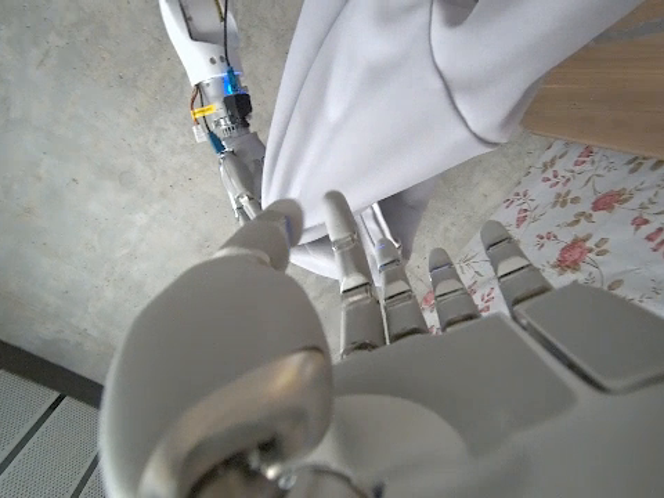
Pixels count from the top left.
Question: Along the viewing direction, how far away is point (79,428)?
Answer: 1019 mm

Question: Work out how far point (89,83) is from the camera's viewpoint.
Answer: 796 mm

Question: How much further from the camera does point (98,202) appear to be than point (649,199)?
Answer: 357 mm

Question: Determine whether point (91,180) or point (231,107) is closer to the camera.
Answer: Point (231,107)

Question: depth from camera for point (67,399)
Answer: 1054 mm

